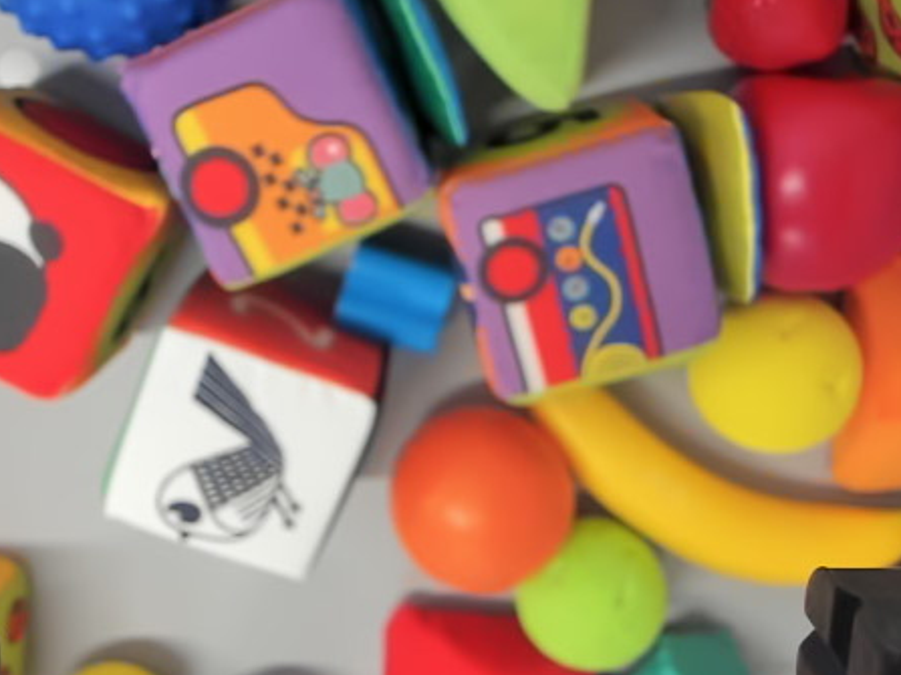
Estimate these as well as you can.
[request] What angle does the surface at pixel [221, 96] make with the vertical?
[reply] 89 deg.
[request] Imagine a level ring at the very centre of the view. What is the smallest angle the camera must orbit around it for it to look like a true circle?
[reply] 19 deg.
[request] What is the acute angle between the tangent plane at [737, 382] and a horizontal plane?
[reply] 35 deg.
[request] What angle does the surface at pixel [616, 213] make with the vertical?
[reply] 87 deg.
